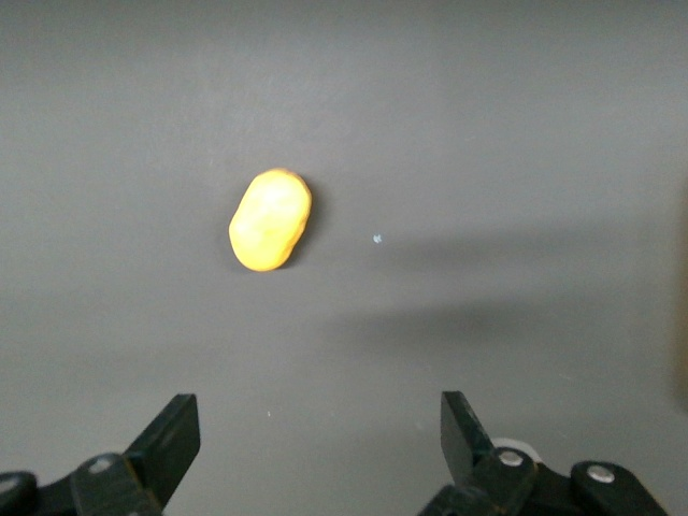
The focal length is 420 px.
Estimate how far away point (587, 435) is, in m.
0.43
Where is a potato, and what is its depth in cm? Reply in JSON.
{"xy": [269, 220], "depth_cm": 35.2}
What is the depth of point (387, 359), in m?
0.42
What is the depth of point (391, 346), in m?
0.42
